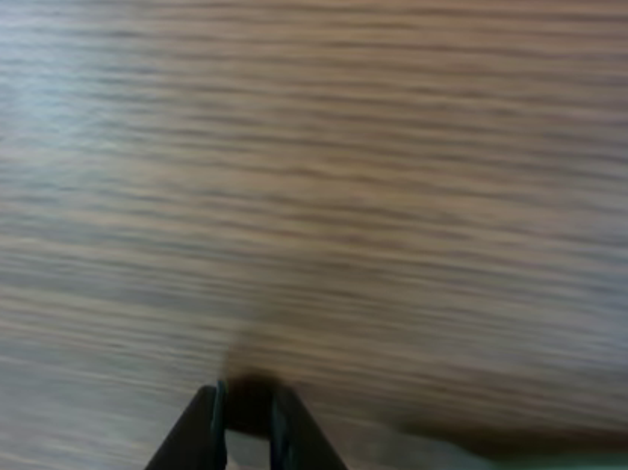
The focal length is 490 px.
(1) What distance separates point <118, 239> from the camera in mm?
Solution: 92
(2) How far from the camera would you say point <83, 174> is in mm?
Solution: 89
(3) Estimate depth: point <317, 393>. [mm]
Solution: 96
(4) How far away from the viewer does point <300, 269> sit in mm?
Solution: 92
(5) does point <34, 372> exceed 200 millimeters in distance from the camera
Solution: No.
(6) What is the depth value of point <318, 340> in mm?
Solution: 94
